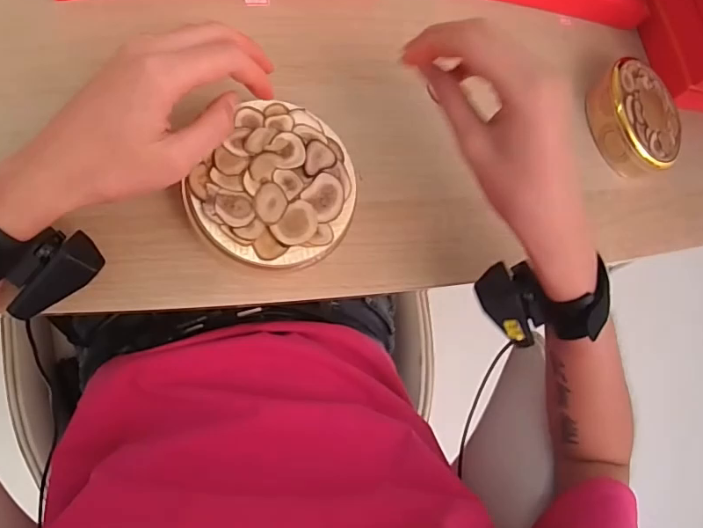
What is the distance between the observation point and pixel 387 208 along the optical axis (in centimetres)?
42.5

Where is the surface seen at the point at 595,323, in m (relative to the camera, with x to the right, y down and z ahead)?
(0.169, 0.041, 0.338)

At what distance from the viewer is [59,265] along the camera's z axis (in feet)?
0.931

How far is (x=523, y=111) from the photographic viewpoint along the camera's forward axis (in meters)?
0.278

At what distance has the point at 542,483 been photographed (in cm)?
43.6

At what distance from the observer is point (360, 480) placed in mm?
339

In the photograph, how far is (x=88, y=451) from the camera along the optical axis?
354 mm

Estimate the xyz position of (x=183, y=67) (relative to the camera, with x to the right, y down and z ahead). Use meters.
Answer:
(-0.084, -0.103, 0.259)

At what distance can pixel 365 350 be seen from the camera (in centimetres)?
48.3

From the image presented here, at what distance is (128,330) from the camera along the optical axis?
48.2 centimetres

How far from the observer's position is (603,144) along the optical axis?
51.0cm
